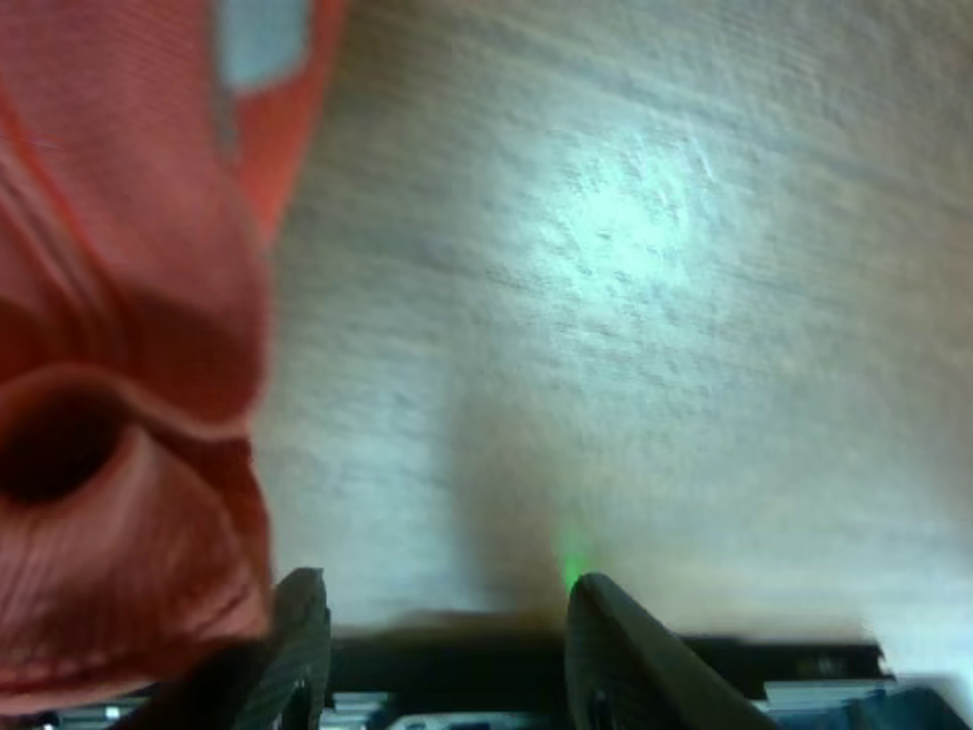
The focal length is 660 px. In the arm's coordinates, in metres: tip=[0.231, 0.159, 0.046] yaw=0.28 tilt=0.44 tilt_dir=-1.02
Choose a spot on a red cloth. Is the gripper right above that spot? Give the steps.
Red cloth: at (35, 256)
Going straight down, the gripper lands at: (411, 321)
Gap right in the image ~ -0.056 m
Gap up in the image ~ 0.032 m
Image right, in the arm's axes = (cos(yaw), sin(yaw)) = (cos(0.28), sin(0.28)) = (0.961, 0.276)
Image up, in the arm's axes = (-sin(yaw), cos(yaw)) = (-0.276, 0.961)
Move = gap right * image right + gap up * image up = -0.056 * (0.961, 0.276) + 0.032 * (-0.276, 0.961) = (-0.063, 0.015) m
New position = tip + move = (0.231, 0.159) + (-0.063, 0.015) = (0.168, 0.174) m
Length of the move = sqrt((-0.063)**2 + 0.015**2) = 0.065 m
Lined up (within 0.02 m)? 0.065 >= 0.02, so no
